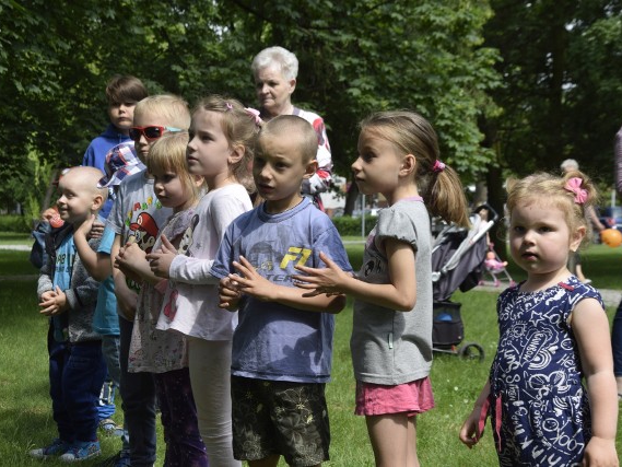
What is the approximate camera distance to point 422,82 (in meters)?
16.4

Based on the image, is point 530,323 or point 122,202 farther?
point 122,202

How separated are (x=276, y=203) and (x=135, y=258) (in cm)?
77

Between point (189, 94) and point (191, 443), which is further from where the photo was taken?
point (189, 94)

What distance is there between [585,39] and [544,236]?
761 inches

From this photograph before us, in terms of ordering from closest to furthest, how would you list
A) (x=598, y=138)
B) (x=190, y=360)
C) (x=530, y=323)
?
(x=530, y=323)
(x=190, y=360)
(x=598, y=138)

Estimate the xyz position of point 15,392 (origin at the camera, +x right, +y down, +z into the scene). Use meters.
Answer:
(-2.21, 1.19, 6.61)

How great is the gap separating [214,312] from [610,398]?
159cm

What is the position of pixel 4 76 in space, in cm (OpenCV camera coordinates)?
(-411, -211, 1183)

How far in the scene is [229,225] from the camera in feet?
11.4

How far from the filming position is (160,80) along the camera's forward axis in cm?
1639

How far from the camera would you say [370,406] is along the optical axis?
10.8ft

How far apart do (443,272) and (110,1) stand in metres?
9.34

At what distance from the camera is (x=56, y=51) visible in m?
12.8

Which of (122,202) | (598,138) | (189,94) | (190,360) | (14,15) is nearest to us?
(190,360)

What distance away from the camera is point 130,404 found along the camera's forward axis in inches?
165

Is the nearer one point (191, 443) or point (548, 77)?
point (191, 443)

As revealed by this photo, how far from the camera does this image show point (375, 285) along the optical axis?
315 centimetres

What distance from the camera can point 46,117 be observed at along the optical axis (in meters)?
16.3

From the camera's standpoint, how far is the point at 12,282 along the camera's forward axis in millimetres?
17316

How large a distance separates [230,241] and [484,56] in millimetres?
16995

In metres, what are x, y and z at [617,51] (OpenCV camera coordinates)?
(7.04, -4.17, 20.26)

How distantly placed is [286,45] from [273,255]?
12.6 metres
